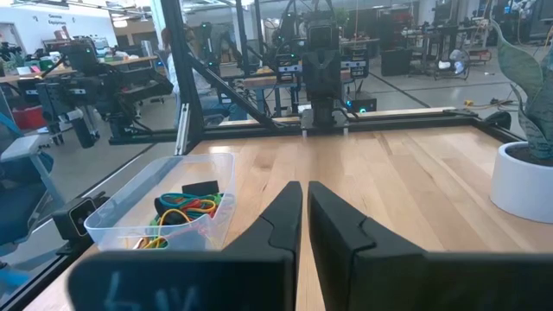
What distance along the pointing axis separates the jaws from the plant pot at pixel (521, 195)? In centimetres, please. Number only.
21.8
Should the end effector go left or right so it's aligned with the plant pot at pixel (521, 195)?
right
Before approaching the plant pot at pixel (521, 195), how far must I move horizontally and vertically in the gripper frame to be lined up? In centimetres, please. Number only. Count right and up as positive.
(30.2, -11.7)
